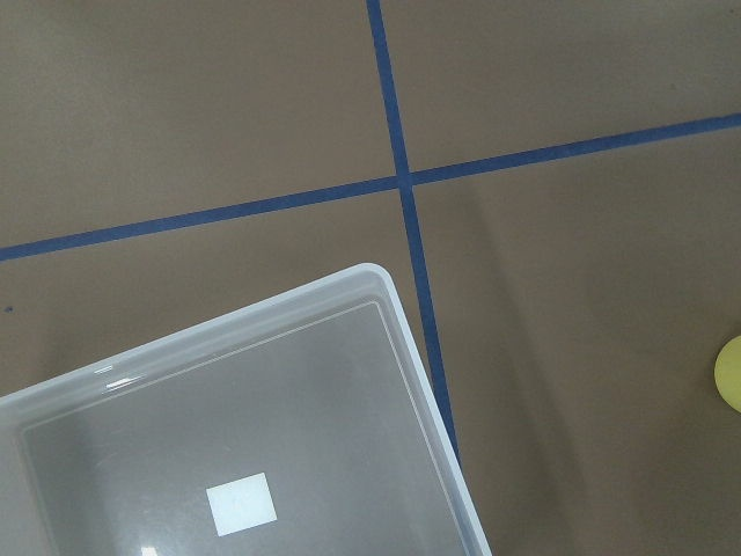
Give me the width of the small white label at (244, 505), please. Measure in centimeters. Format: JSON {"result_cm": 4.3}
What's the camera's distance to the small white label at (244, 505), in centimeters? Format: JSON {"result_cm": 38.3}
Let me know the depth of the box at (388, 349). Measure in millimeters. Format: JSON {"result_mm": 388}
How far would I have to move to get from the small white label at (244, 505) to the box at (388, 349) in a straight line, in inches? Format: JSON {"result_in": 5.9}
